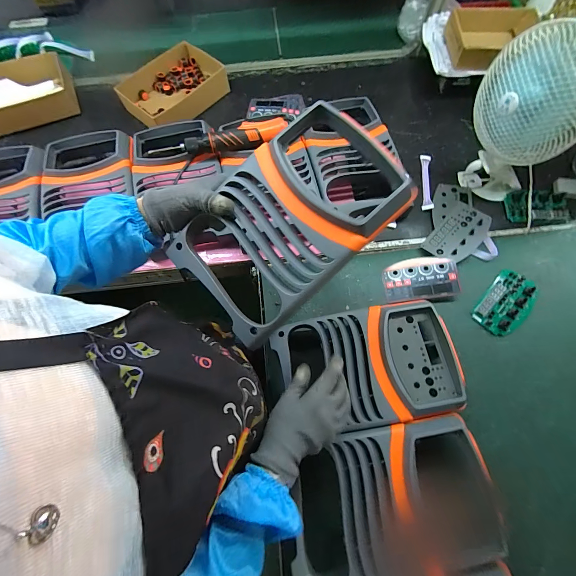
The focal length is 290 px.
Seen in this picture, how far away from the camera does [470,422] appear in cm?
51.6

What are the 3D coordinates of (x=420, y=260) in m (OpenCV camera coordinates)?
(0.287, -0.060, 0.636)

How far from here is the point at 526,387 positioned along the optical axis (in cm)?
54.5

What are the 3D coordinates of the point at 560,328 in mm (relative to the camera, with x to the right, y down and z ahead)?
(537, 79, 577)

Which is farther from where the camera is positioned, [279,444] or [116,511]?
[279,444]

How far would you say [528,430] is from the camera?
0.518 m

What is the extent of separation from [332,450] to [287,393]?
5.95 inches

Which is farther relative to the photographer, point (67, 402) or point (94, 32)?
point (94, 32)

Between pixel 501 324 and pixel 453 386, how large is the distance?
0.637 ft

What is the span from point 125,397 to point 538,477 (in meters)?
0.659

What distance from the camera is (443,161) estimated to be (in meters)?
0.758

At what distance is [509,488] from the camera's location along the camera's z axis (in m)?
0.495

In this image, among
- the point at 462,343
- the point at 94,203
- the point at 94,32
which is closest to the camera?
the point at 94,203

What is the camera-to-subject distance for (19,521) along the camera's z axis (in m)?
0.129

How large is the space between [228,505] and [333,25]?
4.372 feet

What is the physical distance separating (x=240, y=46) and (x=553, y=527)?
142.1 centimetres

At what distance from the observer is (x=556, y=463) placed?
502mm

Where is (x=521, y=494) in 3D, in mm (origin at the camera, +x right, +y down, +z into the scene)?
(390, 346, 490)

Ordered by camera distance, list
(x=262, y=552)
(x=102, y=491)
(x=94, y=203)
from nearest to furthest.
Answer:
(x=102, y=491)
(x=262, y=552)
(x=94, y=203)

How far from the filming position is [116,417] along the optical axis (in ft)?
0.635

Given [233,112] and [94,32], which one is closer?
[233,112]

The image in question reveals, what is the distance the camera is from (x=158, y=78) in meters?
0.846

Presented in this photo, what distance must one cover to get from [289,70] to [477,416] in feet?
3.411
